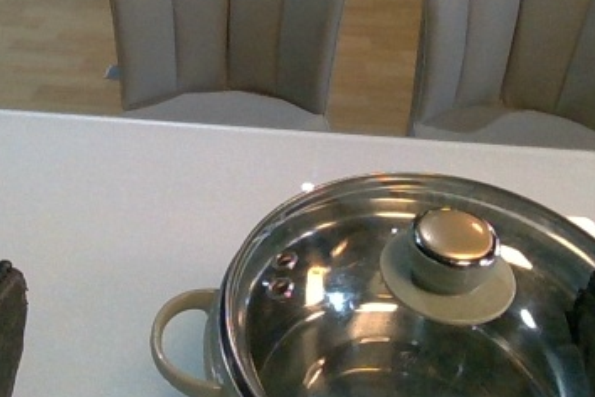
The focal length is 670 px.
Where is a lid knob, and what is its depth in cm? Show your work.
Position in the image: (456, 246)
Endpoints: (411, 228), (499, 316)
Size in the image = √((499 − 411)² + (316 − 228)²) = 124 px
True size ≈ 5.8 cm
Distance = focal length × true size / size in the image = 670 × 5.8 / 124 = 31.3 cm
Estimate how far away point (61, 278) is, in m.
0.601
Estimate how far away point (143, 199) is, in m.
0.705
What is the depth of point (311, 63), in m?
1.412
